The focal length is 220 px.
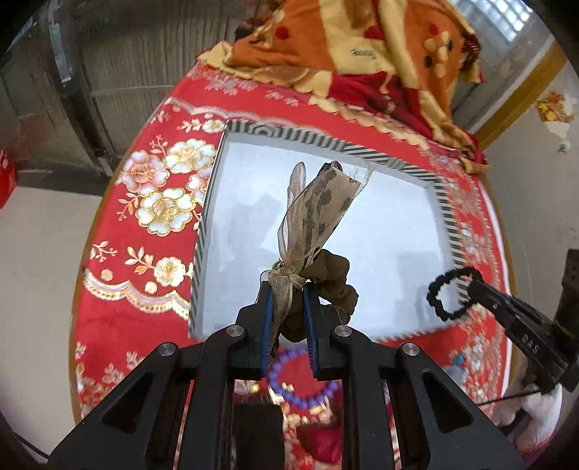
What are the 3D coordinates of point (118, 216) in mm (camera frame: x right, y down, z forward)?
(-173, -21, 183)

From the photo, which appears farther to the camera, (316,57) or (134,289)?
(316,57)

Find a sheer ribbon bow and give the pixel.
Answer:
(315,209)

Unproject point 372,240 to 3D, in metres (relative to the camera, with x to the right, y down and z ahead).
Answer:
(0.103, 0.005, 0.253)

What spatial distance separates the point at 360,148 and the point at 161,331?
30.5cm

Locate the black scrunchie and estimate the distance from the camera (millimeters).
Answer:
(449, 295), 252 millimeters

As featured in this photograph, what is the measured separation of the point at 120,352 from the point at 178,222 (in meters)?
0.146

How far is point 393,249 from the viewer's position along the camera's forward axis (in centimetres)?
25.6

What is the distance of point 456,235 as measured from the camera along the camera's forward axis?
10.19 inches

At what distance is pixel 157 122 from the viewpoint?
0.233 metres

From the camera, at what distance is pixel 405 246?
0.264 meters

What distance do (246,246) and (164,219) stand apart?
0.090 m

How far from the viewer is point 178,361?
0.203 feet

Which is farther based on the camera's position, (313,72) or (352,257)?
(313,72)

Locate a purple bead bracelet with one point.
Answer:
(300, 379)

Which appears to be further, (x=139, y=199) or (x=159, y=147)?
(x=159, y=147)

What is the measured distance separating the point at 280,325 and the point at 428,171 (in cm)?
32.5

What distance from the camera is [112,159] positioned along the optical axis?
2.986 ft

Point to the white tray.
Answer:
(391, 231)

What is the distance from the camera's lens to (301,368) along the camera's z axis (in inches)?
7.22

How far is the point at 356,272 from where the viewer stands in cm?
23.2
